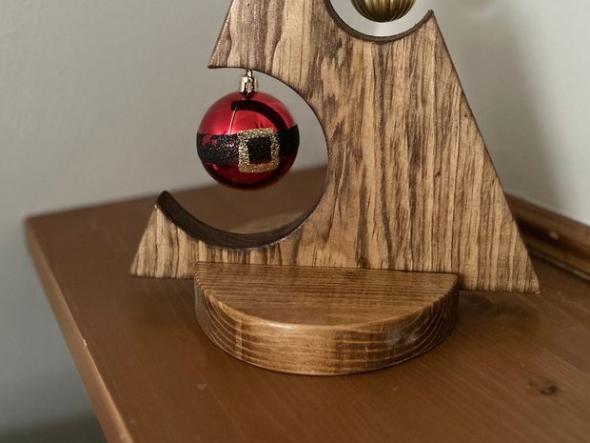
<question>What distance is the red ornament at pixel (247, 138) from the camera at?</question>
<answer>Depth: 68.9 cm.</answer>
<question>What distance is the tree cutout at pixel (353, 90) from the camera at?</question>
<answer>Depth: 68.3 cm.</answer>
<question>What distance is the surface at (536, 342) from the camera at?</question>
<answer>Depth: 67.1 cm.</answer>
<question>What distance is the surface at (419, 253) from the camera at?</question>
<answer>Depth: 68.9 cm.</answer>
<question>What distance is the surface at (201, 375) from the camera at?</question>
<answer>Depth: 64.0 cm.</answer>
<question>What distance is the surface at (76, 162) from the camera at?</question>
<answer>Depth: 88.9 cm.</answer>
